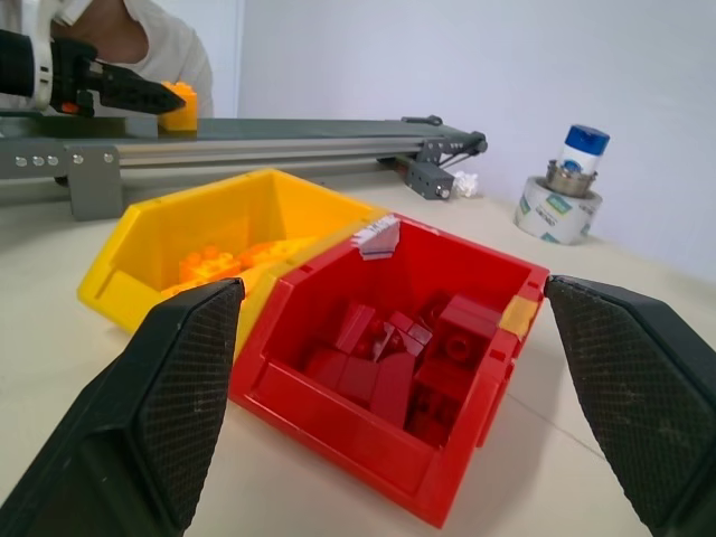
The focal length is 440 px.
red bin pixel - x=392, y=348
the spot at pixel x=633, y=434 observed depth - 7.2 centimeters
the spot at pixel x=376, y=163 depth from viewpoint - 69.8 centimeters
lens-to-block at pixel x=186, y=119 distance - 46.0 centimeters
